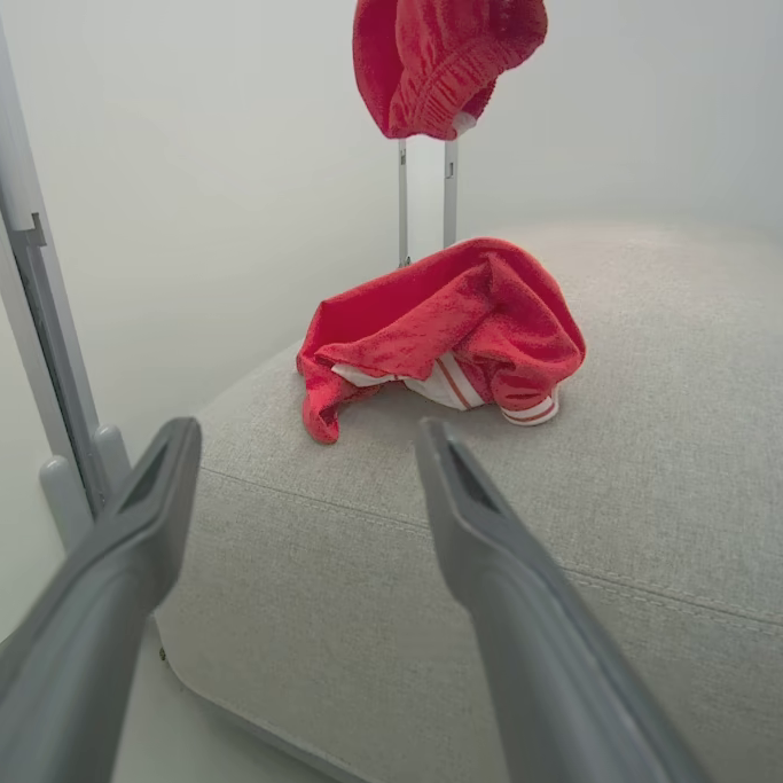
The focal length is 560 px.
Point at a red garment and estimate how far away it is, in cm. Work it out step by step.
Pixel: (459, 328)
Edges: (300, 350), (575, 325)
Apparent size = √((575 − 300)² + (350 − 325)²) = 276 px
Physical size ≈ 19.2 cm
Distance from the camera = focal length × physical size / apparent size = 560 × 19.2 / 276 = 39.0 cm
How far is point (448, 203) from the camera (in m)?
1.353
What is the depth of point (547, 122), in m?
1.142
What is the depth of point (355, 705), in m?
0.378
